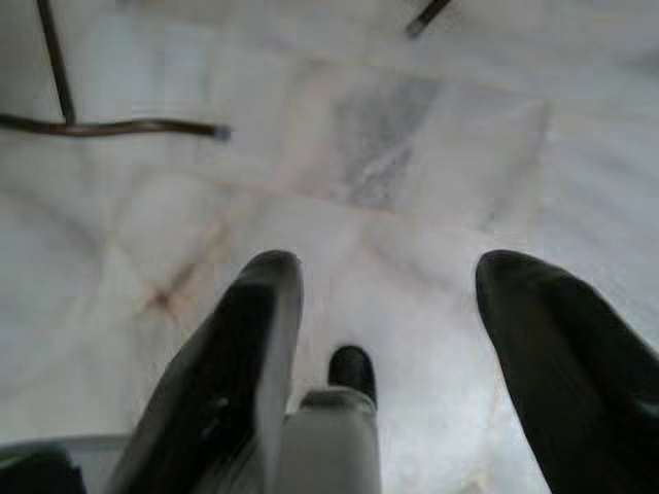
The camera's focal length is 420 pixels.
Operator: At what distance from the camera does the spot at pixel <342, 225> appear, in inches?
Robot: 27.1 inches from the camera.
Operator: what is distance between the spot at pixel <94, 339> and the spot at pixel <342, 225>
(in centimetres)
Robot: About 46.9 centimetres, straight-line.
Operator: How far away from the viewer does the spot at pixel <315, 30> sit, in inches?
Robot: Close to 31.8 inches.
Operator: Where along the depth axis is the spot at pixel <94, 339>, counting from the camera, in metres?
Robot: Somewhere near 0.707 metres.
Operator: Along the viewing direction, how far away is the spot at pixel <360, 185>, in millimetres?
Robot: Depth: 697 millimetres.
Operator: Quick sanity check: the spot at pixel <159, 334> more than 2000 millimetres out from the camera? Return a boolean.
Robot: False
